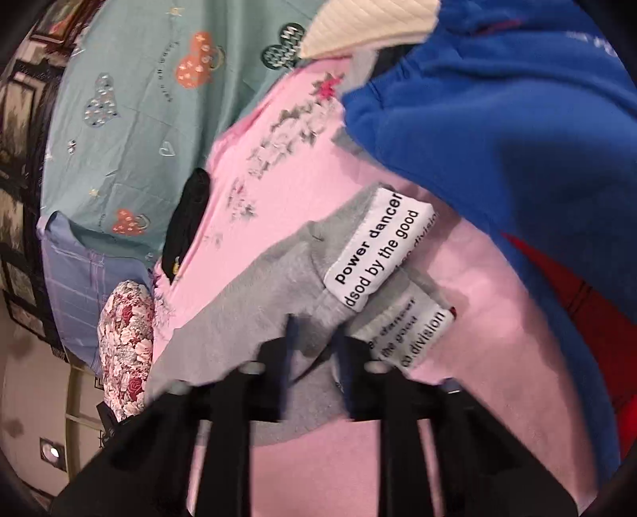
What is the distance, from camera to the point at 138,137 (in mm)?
492

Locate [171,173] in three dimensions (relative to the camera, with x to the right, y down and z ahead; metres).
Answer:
(-0.432, -0.259, 0.611)

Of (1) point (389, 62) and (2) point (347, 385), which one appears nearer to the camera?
(2) point (347, 385)

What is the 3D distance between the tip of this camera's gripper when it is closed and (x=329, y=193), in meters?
0.156

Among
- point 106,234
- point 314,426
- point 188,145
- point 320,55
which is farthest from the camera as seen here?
point 106,234

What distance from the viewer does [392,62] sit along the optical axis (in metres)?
0.199

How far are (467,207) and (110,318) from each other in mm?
1100

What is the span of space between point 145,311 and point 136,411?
1.246 ft

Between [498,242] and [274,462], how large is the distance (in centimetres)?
22.2

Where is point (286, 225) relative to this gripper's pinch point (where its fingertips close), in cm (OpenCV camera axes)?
(-3.5, -7.6, 15.2)

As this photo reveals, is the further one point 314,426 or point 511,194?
point 314,426

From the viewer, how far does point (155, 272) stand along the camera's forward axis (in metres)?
0.764

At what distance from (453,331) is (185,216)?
1.940 feet

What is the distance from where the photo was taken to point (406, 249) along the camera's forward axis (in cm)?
11.9

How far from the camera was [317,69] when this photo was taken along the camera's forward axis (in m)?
0.395

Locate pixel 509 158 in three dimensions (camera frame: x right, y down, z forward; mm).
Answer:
(80, -42, 70)

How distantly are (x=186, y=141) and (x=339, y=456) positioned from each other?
0.728 m

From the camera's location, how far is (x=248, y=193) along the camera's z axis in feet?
1.341

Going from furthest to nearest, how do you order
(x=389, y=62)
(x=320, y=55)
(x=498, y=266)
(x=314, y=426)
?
1. (x=320, y=55)
2. (x=389, y=62)
3. (x=314, y=426)
4. (x=498, y=266)

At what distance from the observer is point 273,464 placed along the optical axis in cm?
14.7

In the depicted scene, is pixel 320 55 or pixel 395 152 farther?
pixel 320 55

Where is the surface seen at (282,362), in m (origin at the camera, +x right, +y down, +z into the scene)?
(-0.012, 0.038, 0.084)

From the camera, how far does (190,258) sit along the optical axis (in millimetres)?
542

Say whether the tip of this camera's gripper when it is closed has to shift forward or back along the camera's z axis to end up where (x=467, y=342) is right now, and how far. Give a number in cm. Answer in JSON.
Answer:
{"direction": "back", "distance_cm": 3.1}

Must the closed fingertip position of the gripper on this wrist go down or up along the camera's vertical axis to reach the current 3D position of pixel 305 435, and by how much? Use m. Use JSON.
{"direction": "down", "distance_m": 0.089}

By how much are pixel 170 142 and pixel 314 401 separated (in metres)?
0.710

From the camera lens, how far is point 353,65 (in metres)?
0.237
